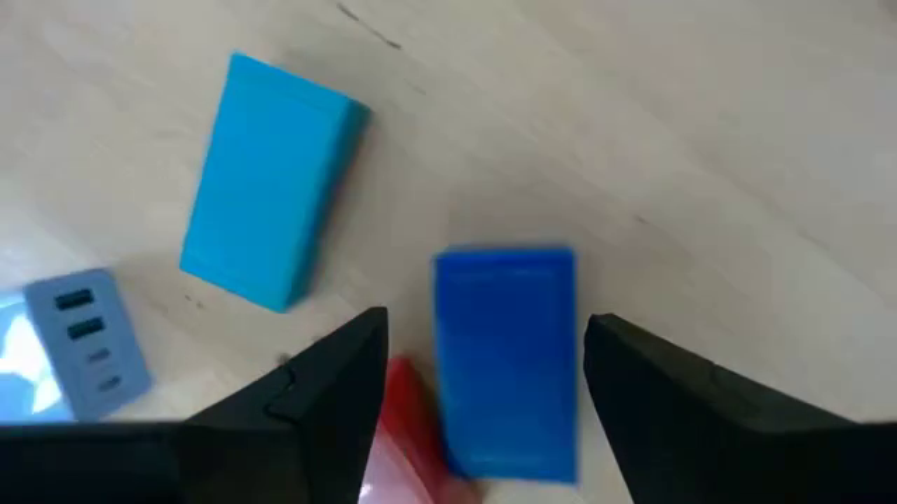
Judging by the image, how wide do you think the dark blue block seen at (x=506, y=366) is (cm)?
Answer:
about 3.2 cm
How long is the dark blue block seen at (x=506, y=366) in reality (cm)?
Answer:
about 5.6 cm
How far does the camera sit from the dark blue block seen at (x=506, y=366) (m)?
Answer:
about 0.105 m
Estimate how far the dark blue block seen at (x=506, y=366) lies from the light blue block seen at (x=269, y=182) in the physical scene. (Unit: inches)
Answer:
about 2.8 in
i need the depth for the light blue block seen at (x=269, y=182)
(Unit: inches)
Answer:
about 4.4 in
